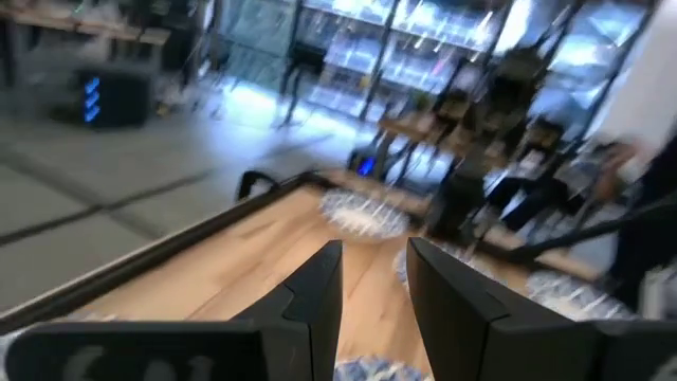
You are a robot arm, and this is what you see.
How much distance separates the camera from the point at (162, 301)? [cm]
Around 40.8 cm.

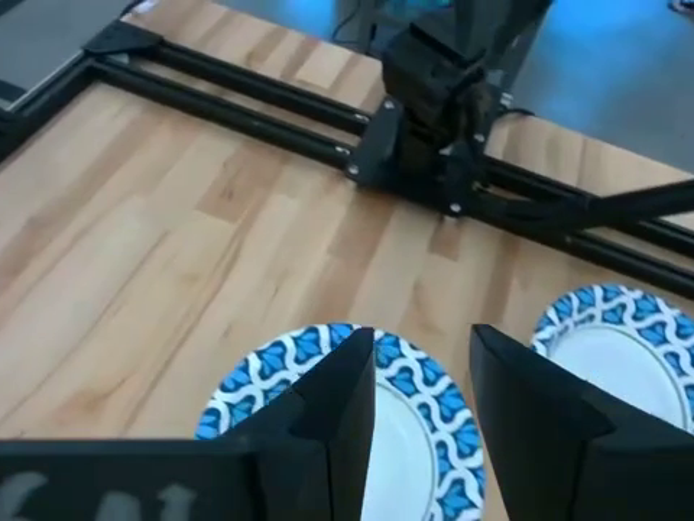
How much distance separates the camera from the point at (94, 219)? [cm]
Around 43.5 cm.

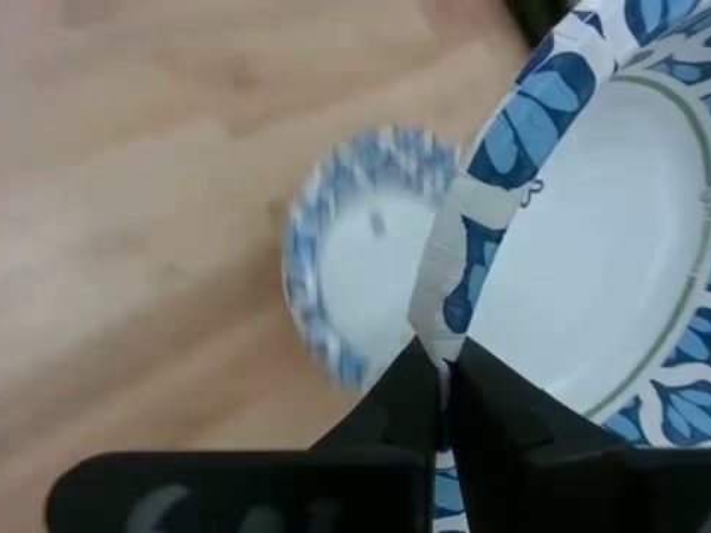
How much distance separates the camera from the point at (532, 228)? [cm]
Around 15.1 cm.

